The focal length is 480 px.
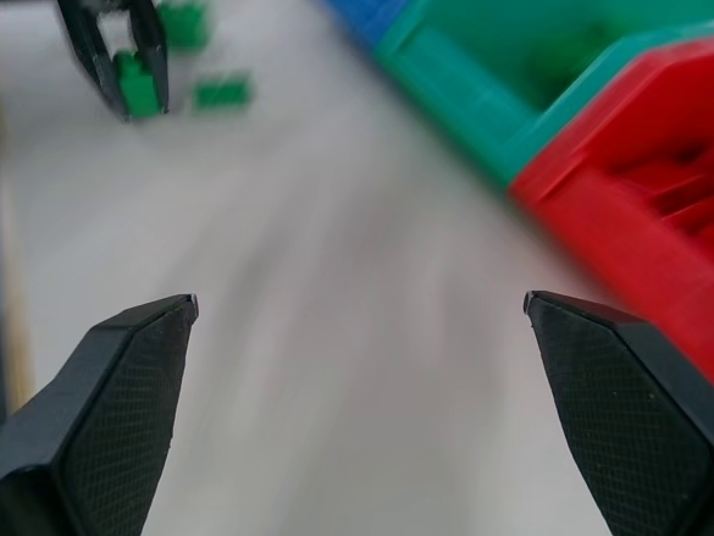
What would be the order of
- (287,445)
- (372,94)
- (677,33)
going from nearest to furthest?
(287,445)
(677,33)
(372,94)

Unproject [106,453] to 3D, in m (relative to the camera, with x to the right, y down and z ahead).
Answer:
(-0.033, 0.024, 0.062)

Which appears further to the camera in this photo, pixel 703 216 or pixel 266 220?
pixel 266 220

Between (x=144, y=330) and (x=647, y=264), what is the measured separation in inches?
6.56

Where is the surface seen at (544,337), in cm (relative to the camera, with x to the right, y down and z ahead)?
(3.8, 1.4, 9.7)

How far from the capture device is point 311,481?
147 millimetres

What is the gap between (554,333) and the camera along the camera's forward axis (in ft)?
0.305

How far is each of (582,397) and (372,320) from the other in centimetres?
11.0

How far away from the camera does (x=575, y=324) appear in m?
0.085

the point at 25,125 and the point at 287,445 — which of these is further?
the point at 25,125

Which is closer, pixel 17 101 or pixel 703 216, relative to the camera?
pixel 703 216

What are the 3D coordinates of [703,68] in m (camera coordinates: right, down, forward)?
(0.132, -0.076, 0.186)

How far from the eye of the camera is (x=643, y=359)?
6.9 cm

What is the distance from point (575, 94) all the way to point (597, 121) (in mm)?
15

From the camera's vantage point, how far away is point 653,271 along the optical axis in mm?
170

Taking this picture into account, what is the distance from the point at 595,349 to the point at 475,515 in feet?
0.287

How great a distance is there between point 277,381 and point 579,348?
11.0 cm

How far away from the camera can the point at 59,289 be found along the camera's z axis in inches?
7.26

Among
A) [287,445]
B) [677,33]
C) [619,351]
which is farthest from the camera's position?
[677,33]

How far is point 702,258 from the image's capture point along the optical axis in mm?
161

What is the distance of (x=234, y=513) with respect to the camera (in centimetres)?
13.8

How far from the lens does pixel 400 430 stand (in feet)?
0.524

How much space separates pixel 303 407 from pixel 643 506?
0.370 feet
